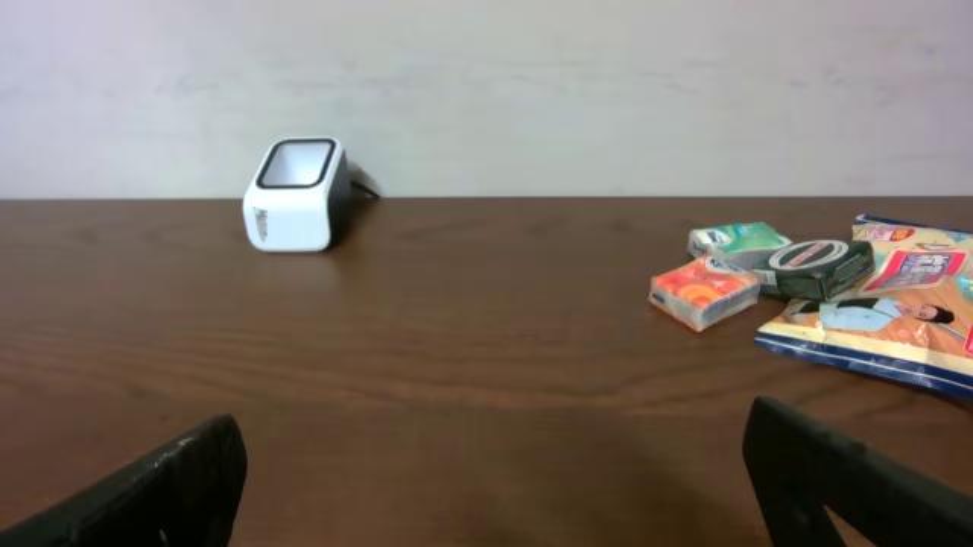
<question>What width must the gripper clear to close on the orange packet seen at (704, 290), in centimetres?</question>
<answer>7 cm</answer>
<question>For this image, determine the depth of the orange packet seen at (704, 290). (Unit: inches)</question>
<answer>15 in</answer>
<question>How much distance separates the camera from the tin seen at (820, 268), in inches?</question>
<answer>15 in</answer>
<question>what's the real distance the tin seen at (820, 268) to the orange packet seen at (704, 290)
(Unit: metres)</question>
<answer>0.09 m</answer>
